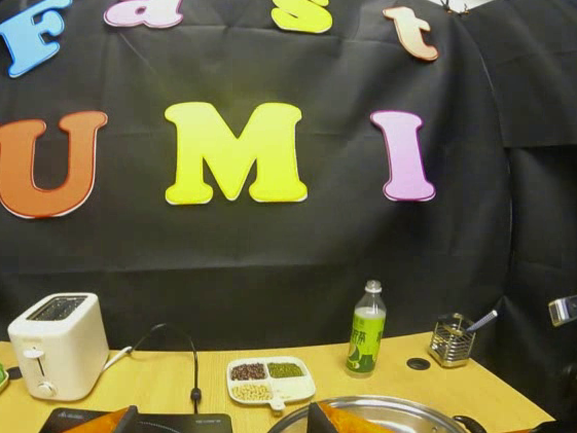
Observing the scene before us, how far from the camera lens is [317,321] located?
0.816m

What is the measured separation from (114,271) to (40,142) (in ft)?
1.420

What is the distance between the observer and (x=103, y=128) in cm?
69.7

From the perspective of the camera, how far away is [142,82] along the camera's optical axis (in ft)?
2.374

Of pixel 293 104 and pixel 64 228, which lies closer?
pixel 64 228

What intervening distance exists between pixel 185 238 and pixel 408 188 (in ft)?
2.021

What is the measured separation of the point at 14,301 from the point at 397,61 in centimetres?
135.1

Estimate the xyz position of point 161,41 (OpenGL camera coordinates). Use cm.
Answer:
(-30.5, 56.0, -73.3)

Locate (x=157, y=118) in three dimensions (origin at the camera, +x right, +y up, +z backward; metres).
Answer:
(-0.305, 0.285, -0.734)

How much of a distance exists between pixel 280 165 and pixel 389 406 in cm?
64.0

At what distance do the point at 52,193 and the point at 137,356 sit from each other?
490mm

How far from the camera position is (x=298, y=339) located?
2.654 ft

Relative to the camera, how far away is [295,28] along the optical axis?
2.704ft

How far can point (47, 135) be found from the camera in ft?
2.120

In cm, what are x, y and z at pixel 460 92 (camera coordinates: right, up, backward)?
(61.0, 51.2, -96.0)

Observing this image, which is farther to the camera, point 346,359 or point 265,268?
point 265,268

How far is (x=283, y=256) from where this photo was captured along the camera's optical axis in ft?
2.628

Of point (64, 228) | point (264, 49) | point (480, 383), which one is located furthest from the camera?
point (264, 49)

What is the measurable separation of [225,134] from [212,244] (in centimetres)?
30.8

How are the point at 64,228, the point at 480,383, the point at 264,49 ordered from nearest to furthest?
the point at 480,383
the point at 64,228
the point at 264,49

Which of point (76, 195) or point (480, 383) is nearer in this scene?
point (480, 383)

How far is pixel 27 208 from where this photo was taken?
62.1 centimetres

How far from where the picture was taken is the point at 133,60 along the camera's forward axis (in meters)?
0.713
